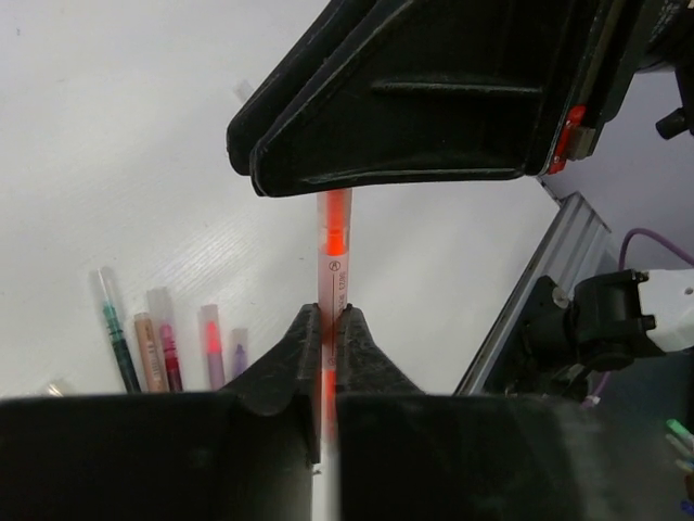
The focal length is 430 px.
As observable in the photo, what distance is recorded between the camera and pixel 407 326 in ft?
1.430

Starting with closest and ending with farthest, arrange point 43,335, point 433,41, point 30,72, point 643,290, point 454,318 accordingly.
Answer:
point 433,41, point 43,335, point 30,72, point 643,290, point 454,318

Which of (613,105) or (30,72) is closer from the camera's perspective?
(613,105)

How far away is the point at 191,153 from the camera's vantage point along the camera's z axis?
1.254 ft

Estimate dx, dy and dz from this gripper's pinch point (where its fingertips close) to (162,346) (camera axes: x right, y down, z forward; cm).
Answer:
(-13.5, 4.4, 16.8)

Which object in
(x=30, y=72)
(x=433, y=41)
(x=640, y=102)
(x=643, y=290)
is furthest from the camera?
(x=640, y=102)

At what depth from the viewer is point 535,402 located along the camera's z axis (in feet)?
0.110

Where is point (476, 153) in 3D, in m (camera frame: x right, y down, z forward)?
(0.039, -0.035, 0.131)

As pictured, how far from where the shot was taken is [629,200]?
628 mm

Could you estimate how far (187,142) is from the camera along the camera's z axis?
38.4cm

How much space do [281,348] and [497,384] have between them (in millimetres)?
412

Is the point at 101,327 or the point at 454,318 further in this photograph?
the point at 454,318

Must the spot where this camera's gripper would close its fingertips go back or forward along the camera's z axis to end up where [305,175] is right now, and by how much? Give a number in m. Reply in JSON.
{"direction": "back", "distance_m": 0.042}

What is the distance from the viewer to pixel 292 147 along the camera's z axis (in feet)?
0.338

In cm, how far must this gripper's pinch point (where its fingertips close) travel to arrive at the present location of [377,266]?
29.5

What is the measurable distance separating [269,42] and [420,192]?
0.787 feet

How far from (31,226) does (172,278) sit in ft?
0.337

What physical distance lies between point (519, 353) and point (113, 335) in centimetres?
41.3

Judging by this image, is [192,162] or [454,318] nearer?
[192,162]

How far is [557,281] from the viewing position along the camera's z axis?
577 mm

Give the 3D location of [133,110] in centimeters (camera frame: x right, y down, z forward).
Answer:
(-19.0, -13.7, 36.9)

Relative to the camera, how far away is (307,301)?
391 mm

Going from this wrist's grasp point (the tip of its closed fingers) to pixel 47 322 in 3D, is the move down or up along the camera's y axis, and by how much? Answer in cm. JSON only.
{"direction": "down", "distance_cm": 2.3}

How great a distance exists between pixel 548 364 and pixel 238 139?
46.9cm

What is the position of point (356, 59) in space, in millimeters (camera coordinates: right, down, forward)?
(1, -49, 101)

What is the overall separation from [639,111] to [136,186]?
0.613 meters

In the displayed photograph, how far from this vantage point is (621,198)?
63.3 centimetres
